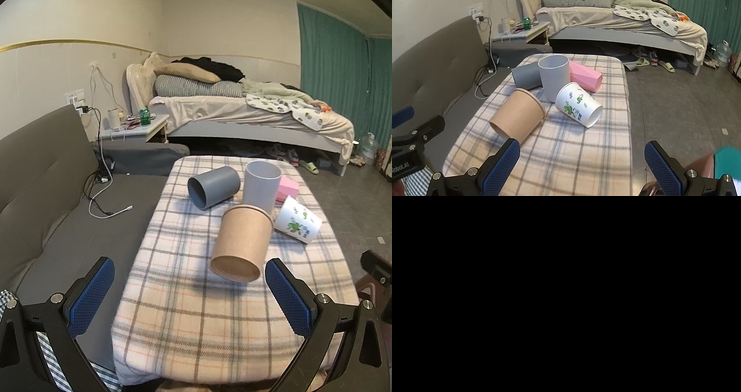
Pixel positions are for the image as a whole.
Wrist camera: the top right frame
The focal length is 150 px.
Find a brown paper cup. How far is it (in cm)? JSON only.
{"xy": [518, 116], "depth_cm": 24.5}
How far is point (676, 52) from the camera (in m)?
1.77
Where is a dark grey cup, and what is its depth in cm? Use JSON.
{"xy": [526, 77], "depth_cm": 37.8}
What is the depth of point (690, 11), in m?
2.11
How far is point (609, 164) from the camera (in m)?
0.24
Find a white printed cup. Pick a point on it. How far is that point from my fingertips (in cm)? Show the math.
Where the fingertips would meet: pixel (583, 138), depth ≈ 12.9 cm
White printed cup: pixel (580, 104), depth ≈ 28.3 cm
Ahead = object depth - fingertip depth = 28.3 - 12.9 = 15.4 cm
Right of the fingertips ≈ -0.6 cm
Down from the fingertips ≈ -2.3 cm
Straight-line distance = sqrt(ahead^2 + right^2 + down^2) = sqrt(15.4^2 + (-0.6)^2 + (-2.3)^2) = 15.6 cm
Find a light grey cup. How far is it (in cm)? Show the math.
Pixel: (555, 77)
Edges: (541, 81), (570, 75)
Size in the image = sqrt((570 - 541)^2 + (81 - 75)^2) = 30 px
Actual size ≈ 6.7 cm
Distance = focal length * actual size / size in the image = 150 * 6.7 / 30 = 33.5 cm
